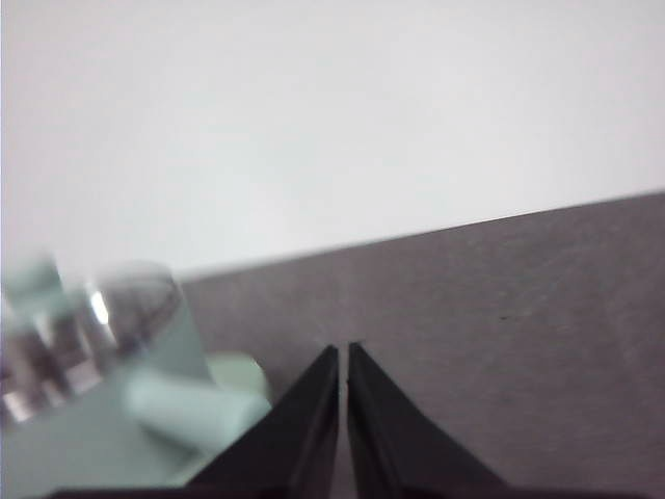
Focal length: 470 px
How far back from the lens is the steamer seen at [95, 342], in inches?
The steamer seen at [95, 342] is at a depth of 12.0 inches.
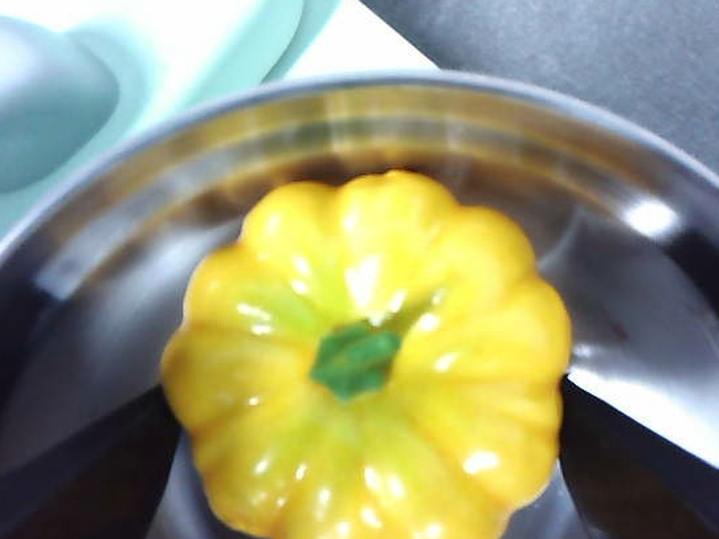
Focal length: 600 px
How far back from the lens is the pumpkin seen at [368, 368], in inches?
The pumpkin seen at [368, 368] is at a depth of 4.2 inches.
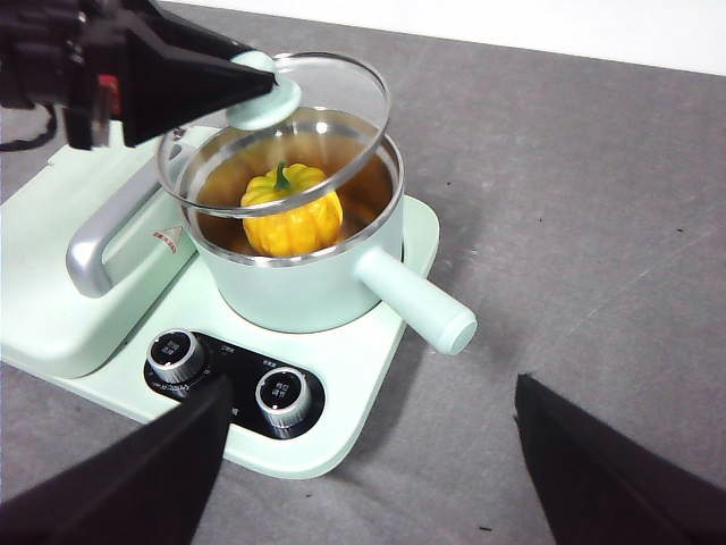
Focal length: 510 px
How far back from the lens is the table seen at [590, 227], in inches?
The table seen at [590, 227] is at a depth of 19.6 inches.
